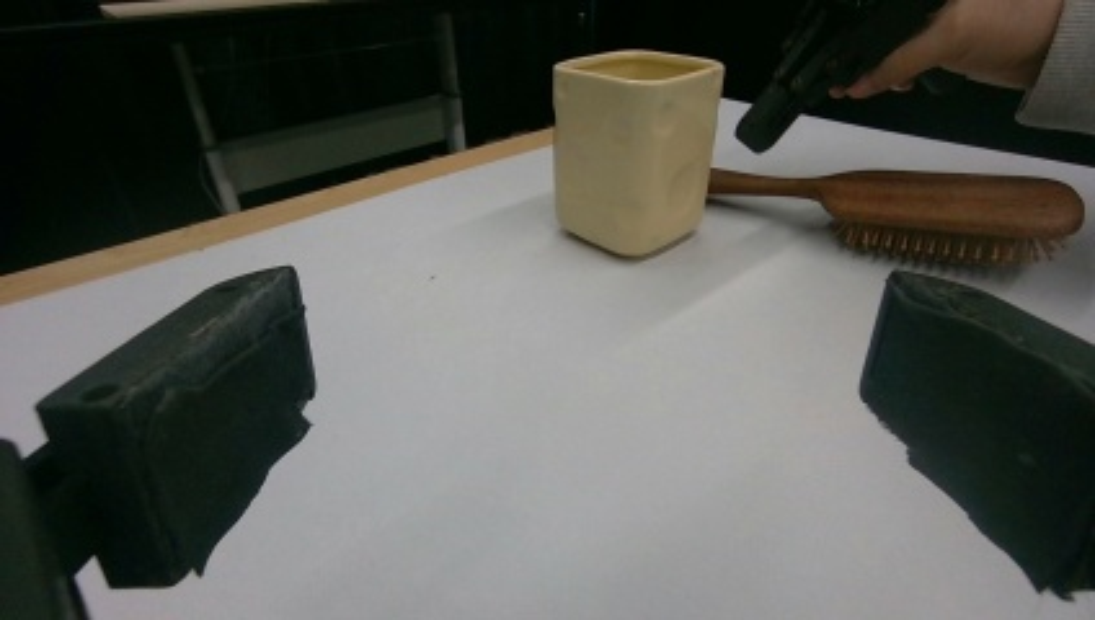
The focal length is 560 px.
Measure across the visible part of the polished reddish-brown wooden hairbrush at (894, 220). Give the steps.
True size ≈ 5.5 cm
Opposite edges: (893, 257), (897, 172)
Apparent size = sqrt((897 - 893)^2 + (257 - 172)^2) = 85 px
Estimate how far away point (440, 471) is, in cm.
21.8
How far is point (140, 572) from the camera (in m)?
0.060
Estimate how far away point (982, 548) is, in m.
0.188
